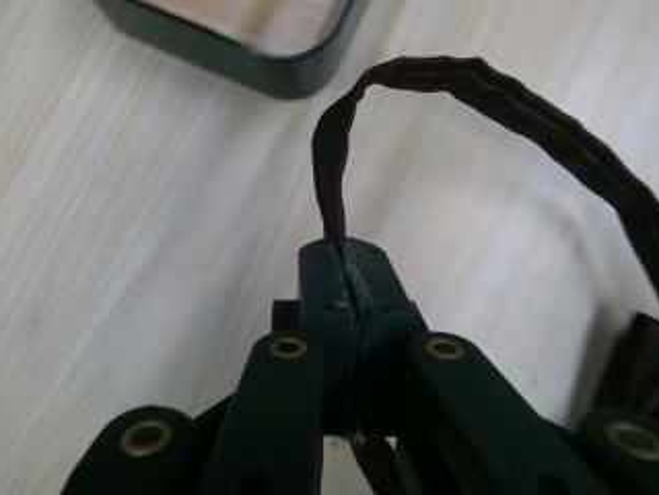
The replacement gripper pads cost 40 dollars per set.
<question>Work out how far the point @ (482, 93) is from pixel (204, 159). (Unit: m)</question>
<answer>Looks like 0.100 m.</answer>
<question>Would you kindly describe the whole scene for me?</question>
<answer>A black gripper with brass-coloured rings at its joints reaches over a pale, wood-grained surface. A long, dark, ribbon-like piece of material is held between its jaws and curves away to the right. At the top left is part of an object with a dark, rounded rim and a light brown interior.</answer>
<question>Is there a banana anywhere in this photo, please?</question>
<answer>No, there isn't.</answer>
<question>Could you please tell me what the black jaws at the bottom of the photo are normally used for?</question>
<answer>They are normally used for gripping and holding objects.</answer>
<question>The point @ (482, 93) is how far from the camera (m)?</question>
<answer>Depth: 0.157 m.</answer>
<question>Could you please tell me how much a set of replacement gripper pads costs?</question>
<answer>40 dollars</answer>
